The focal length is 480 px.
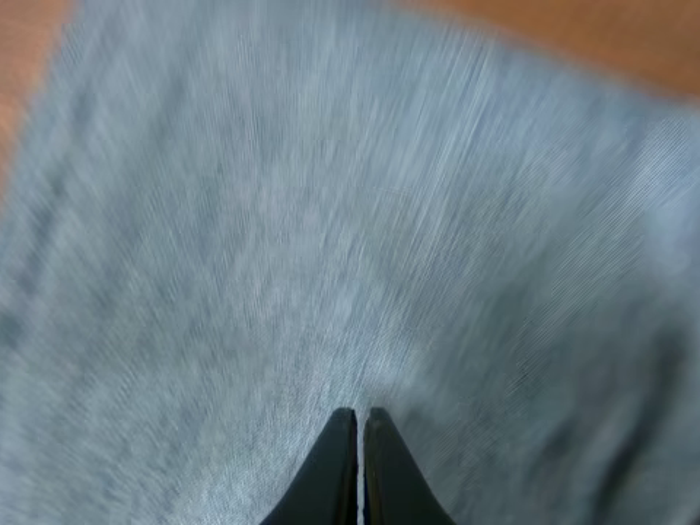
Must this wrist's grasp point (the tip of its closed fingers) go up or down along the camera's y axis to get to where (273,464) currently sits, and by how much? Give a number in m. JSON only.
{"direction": "down", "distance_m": 0.032}

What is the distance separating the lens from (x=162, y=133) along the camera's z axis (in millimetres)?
155

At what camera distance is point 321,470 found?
0.221ft

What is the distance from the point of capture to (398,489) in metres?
0.062

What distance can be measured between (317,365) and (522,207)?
8.6cm

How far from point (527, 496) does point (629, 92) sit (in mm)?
144

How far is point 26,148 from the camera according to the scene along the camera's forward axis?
0.502 feet

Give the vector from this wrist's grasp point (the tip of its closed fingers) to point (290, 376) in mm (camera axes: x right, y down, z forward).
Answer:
(-21, 3, 59)

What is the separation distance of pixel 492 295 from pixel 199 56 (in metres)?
0.124

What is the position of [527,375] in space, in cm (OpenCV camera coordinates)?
(6.0, 3.8, 15.7)

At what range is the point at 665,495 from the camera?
0.522 feet

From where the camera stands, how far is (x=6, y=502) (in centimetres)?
15.3

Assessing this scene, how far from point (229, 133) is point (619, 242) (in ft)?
0.446

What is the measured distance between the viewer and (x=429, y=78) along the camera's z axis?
0.520 ft

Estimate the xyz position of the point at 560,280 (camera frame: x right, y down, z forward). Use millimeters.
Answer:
(71, 6, 157)

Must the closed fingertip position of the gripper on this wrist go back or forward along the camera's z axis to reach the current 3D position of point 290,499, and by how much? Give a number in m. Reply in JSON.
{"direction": "back", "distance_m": 0.035}

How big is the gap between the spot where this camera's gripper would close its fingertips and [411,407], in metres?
0.064

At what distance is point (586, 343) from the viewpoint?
158 mm

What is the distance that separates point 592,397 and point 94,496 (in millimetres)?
168

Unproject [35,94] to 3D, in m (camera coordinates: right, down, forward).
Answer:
(-0.100, -0.054, 0.153)

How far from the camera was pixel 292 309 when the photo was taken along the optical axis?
0.504ft

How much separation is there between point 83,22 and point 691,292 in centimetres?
22.2
